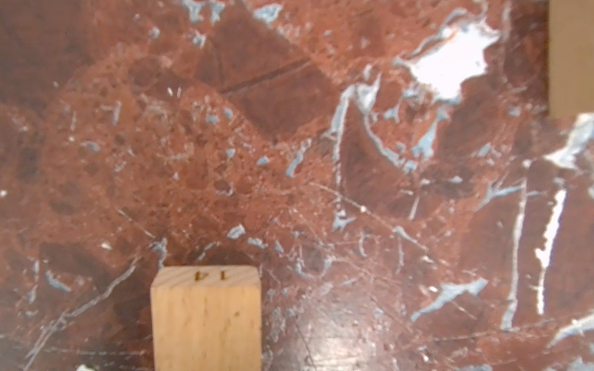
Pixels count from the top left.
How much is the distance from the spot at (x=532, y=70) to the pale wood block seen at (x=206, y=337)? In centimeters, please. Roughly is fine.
10 centimeters

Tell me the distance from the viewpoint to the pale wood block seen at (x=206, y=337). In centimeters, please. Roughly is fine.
7 centimeters

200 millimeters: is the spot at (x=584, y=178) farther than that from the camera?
no

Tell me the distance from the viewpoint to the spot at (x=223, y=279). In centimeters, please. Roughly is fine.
8 centimeters

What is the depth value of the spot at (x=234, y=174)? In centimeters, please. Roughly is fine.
9 centimeters

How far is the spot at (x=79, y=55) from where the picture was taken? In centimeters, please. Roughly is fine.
8 centimeters

